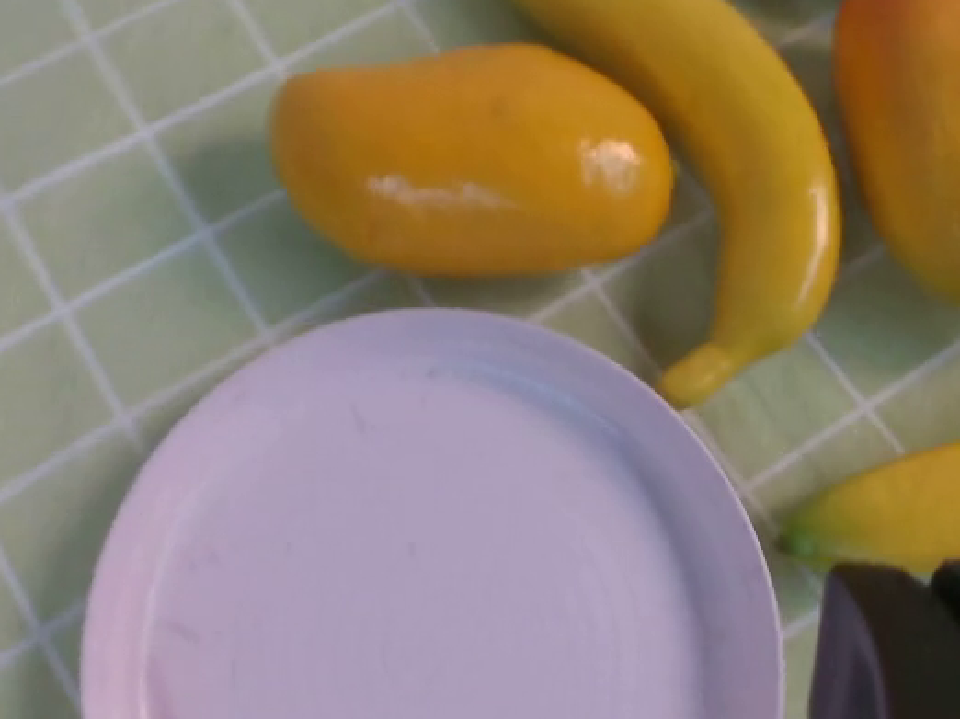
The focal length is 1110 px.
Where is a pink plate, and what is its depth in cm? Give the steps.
Pixel: (429, 580)
Edges: (96, 572), (767, 572)
Apparent size = 767 - 96 = 671 px
Real size: about 18.4 cm
Distance = focal length * real size / apparent size = 1110 * 18.4 / 671 = 30.4 cm
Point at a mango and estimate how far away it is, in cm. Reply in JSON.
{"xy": [475, 157], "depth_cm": 30.9}
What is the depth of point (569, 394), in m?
0.335
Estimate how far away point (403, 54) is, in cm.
37.8
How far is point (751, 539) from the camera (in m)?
0.316
